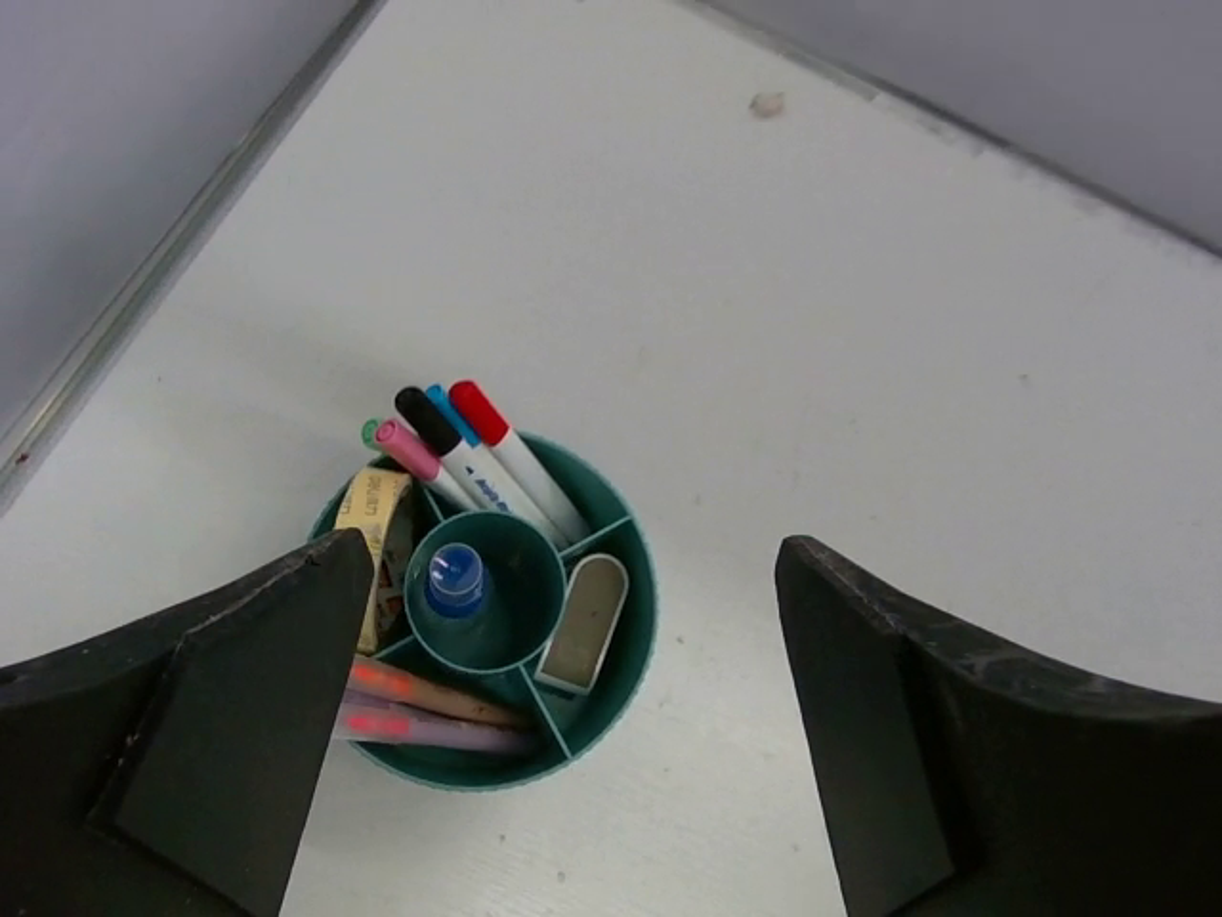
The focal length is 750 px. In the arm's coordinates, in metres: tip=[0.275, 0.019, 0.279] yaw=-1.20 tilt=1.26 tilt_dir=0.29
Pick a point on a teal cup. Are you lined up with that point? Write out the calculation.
Teal cup: pixel (493, 663)
Where the gripper would land, going straight down: (490, 647)
Gap right in the picture ≈ 0.001 m
Gap up in the picture ≈ -0.006 m
Picture right, in the arm's axes = (cos(yaw), sin(yaw)) = (cos(-1.20), sin(-1.20)) = (0.362, -0.932)
Picture up, in the arm's axes = (-sin(yaw), cos(yaw)) = (0.932, 0.362)
Move = gap right × picture right + gap up × picture up = 0.001 × (0.362, -0.932) + (-0.006) × (0.932, 0.362) = (-0.005, -0.003) m
Goal = tip + move = (0.275, 0.019) + (-0.005, -0.003) = (0.270, 0.016) m
Distance to move = √((-0.005)² + (-0.003)²) = 0.006 m
Lined up (within 0.02 m)? 0.006 < 0.02, so yes
